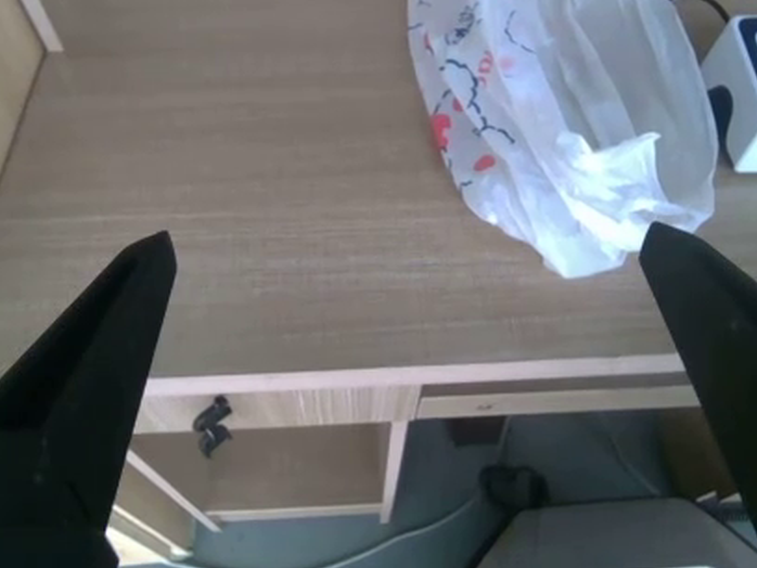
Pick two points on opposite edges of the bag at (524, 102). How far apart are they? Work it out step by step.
Actual size ≈ 21.1 cm
Edge pixels: (434, 133), (691, 47)
Size in the image = √((691 - 434)² + (133 - 47)²) = 271 px
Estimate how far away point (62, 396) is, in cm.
8.5
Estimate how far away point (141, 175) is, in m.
0.470
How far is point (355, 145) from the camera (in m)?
0.486
